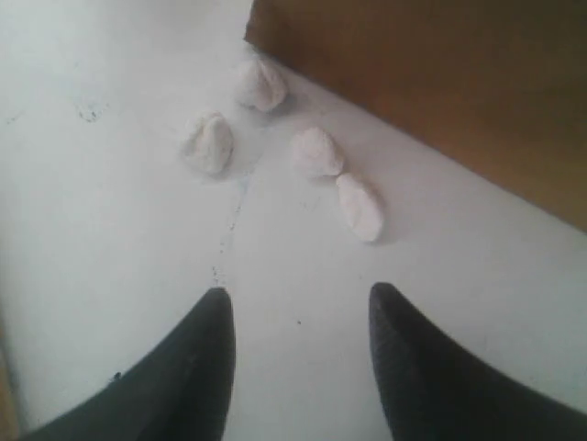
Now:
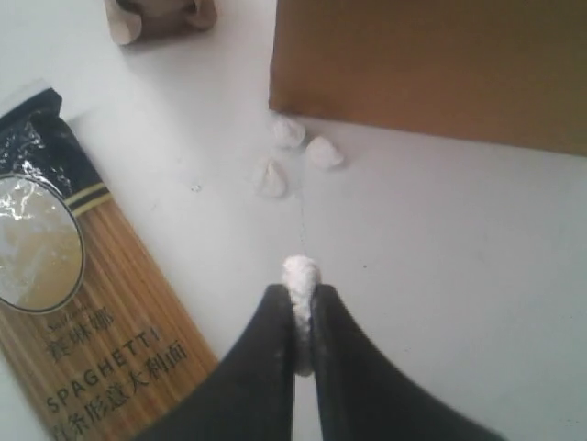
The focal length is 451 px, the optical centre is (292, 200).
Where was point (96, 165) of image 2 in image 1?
out of view
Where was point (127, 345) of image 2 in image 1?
out of view
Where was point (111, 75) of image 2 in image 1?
out of view
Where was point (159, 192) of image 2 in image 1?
[28, 100]
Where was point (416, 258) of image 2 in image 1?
hidden
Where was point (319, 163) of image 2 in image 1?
[289, 149]
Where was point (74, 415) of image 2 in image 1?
out of view
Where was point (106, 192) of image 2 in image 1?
out of view
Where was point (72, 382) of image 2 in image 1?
out of view
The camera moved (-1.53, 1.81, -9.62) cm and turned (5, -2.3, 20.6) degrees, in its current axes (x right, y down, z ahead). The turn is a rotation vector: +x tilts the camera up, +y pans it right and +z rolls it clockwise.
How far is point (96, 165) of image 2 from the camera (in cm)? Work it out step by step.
Match in image 1: out of view, so can't triangulate
Depth: about 27.0 cm
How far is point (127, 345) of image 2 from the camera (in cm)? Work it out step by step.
Match in image 1: out of view, so can't triangulate
Depth: about 22.9 cm
